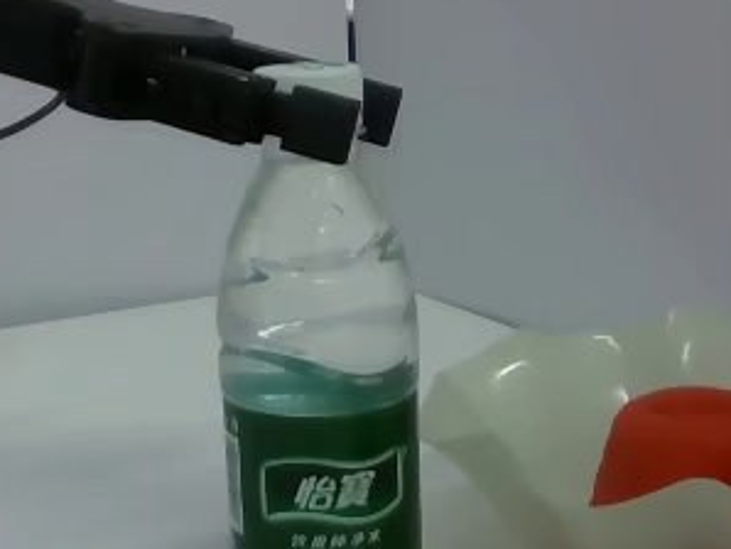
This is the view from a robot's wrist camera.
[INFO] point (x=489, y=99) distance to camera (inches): 32.0
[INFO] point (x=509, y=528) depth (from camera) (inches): 21.4
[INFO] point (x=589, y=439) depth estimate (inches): 22.9
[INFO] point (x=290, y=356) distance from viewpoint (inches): 16.6
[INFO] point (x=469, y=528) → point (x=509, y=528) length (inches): 0.6
